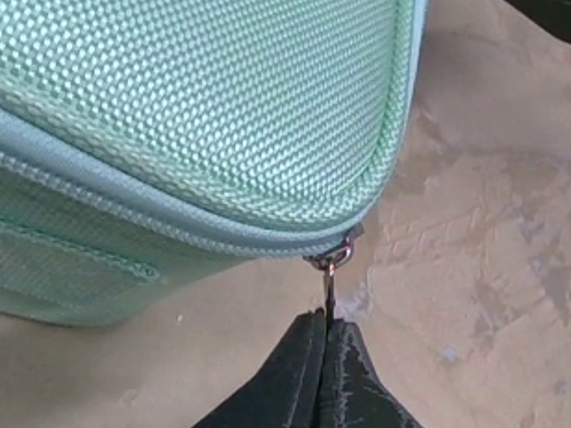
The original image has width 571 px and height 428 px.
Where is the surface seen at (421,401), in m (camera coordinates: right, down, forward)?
(0.048, 0.066, 0.251)

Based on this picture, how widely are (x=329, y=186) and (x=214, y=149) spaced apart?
27 mm

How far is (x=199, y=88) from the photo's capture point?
0.13 metres

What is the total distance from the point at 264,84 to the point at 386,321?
0.14 metres

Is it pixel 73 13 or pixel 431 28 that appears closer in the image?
pixel 73 13

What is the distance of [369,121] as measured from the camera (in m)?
0.15

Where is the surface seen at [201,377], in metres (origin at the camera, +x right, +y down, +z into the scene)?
(-0.023, 0.046, 0.208)

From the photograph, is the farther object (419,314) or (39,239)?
(419,314)

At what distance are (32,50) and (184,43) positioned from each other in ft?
0.09

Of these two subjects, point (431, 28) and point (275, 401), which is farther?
point (431, 28)

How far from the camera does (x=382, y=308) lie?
254 millimetres

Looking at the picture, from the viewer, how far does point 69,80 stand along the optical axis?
0.11m

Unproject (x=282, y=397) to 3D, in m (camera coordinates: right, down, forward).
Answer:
(0.000, 0.025, 0.101)

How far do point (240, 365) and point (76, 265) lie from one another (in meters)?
0.08

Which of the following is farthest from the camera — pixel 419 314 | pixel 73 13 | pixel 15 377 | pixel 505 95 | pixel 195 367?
pixel 505 95

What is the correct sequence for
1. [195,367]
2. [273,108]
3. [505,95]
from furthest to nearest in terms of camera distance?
[505,95], [195,367], [273,108]

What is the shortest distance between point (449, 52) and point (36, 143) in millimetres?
251

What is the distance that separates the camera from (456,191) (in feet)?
0.97

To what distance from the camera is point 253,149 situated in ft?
0.43

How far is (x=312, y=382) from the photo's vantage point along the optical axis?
0.351ft

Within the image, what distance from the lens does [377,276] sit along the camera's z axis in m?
0.26

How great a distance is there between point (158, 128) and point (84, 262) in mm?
45

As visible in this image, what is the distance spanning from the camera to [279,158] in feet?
0.44
